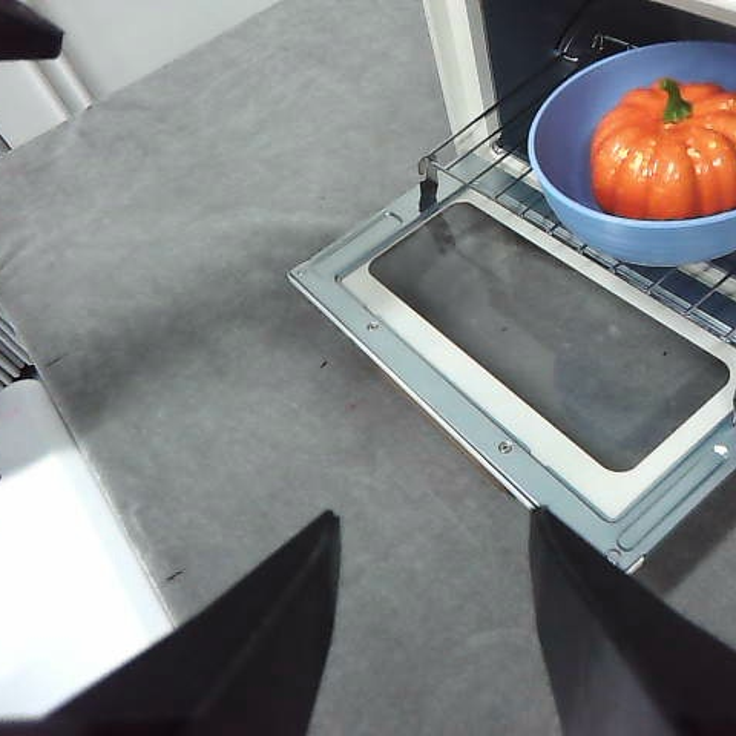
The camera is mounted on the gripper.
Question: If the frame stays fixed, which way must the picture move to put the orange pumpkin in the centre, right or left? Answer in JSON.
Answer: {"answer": "left"}

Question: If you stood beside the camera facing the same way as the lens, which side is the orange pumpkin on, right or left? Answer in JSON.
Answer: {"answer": "right"}

